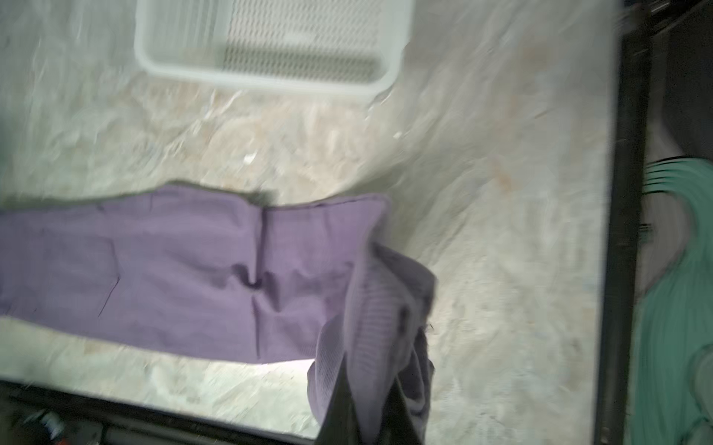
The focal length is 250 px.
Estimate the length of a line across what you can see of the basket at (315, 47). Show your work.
Real size ≈ 34.0 cm
Edges: (134, 50), (402, 50)
Size in the image = 402 - 134 = 268 px
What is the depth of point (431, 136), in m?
0.386
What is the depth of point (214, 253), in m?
0.403
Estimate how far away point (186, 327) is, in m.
0.402
